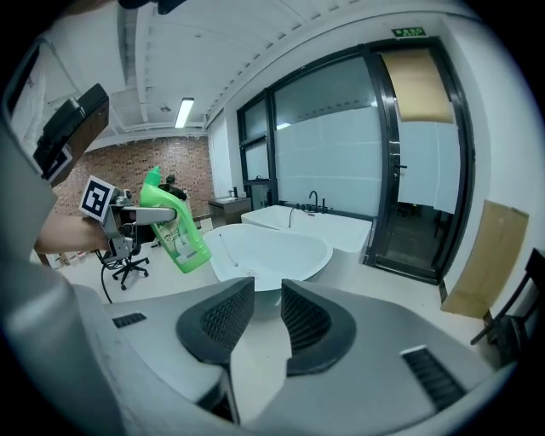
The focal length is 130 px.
how far away is the bottle at (176, 224) from the point at (375, 198)
Reply in plain English.
Measured in 3D, the distance from the point at (375, 198) to the bottle at (176, 224) is 1.58 m.
how far away is the point at (352, 287) from the point at (308, 169)
Reply in plain English.
Measured in 3D, the distance from the point at (308, 169) to the point at (352, 287) is 1.47 m.
how far away is the point at (178, 215) from the point at (170, 266)
Reply in plain English.
Measured in 3D, the distance from the point at (170, 266) to the point at (178, 215) is 1.81 m.
how far away is the point at (336, 156) from the point at (332, 147)
Reply in plain English.
Measured in 3D, the distance from the point at (332, 147) to the point at (336, 156) is 0.12 m.
By how much does the camera's distance to the point at (375, 198) exceed its distance to the bottle at (176, 224)? Reply in plain English.
Along the optical axis, the point at (375, 198) is offset behind the bottle at (176, 224) by 0.89 m.
Tell which is farther away: the point at (352, 287) or the point at (332, 147). Reply in plain English.
Comparing the point at (332, 147) and the point at (352, 287), the more distant object is the point at (332, 147).
depth from camera for the point at (178, 215)
Reply in plain English.
The depth of the point at (178, 215) is 0.23 m.
